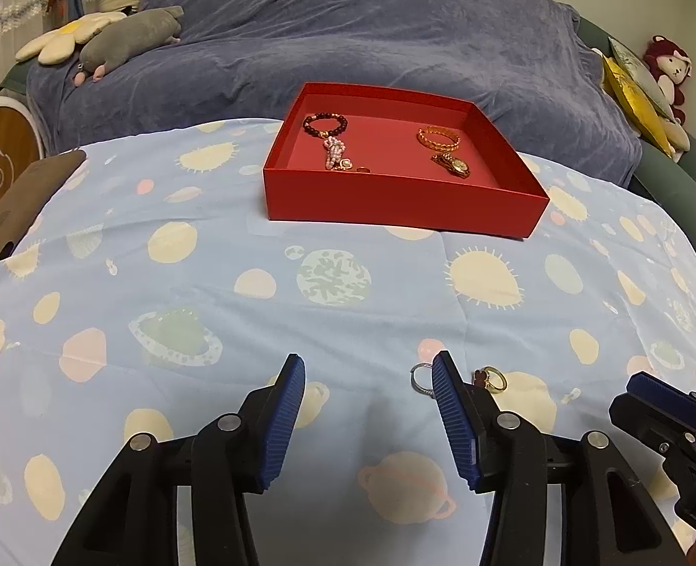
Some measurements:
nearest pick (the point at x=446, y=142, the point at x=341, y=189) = the point at x=341, y=189
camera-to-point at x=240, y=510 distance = 5.1cm
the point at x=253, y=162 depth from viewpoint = 30.5cm
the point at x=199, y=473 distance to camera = 5.7cm
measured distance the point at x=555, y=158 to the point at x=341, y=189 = 89.9cm
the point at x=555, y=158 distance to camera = 77.0cm
